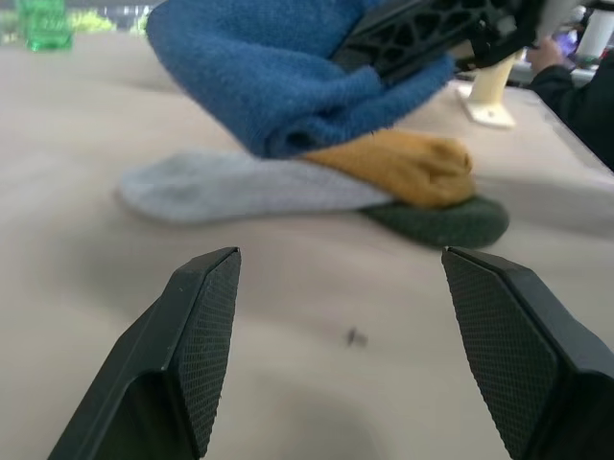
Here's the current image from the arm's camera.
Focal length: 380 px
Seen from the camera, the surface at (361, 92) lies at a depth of 4.6 inches.
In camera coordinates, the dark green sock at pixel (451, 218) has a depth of 8.4 inches.
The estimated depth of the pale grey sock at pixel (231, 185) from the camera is 8.7 inches.
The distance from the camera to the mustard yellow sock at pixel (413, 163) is 9.4 inches.
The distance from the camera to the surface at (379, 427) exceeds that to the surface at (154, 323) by 1.8 inches.
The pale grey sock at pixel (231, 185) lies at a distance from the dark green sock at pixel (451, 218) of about 5.0 inches.
